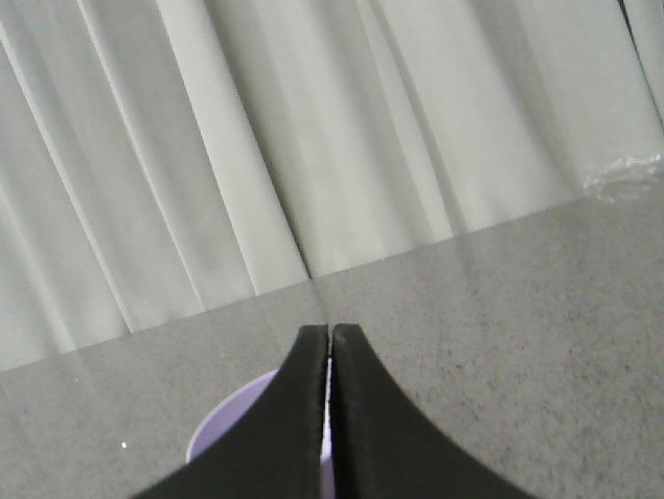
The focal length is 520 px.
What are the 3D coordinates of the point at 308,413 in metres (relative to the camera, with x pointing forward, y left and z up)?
(0.081, 0.004, -0.025)

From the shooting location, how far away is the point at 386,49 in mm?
738

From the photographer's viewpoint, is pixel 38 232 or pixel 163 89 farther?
pixel 38 232

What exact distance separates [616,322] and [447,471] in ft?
1.411

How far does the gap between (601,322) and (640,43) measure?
0.455 meters

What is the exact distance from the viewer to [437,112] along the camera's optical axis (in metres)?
0.756

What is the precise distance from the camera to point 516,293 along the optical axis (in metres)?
0.545

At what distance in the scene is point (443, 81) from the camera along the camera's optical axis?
737 mm

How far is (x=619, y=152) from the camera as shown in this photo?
0.753 meters

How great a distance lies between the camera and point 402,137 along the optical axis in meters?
0.769

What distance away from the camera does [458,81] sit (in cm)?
73.2

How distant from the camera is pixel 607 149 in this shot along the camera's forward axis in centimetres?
75.7

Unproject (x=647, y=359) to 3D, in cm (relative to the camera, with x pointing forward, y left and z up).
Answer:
(38.0, -22.6, -7.8)

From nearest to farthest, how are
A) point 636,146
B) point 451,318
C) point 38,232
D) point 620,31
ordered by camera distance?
point 451,318, point 620,31, point 636,146, point 38,232

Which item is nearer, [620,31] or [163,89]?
[620,31]

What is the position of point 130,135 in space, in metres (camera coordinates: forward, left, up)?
(0.774, 0.299, 0.169)

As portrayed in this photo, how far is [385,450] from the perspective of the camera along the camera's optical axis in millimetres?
71

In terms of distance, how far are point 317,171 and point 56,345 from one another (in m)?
0.552

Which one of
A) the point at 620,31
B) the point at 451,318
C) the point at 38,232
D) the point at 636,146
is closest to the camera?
the point at 451,318

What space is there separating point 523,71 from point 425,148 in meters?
0.169

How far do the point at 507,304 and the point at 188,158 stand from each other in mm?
520

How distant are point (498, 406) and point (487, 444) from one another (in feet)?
0.129

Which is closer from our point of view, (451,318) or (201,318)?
(451,318)
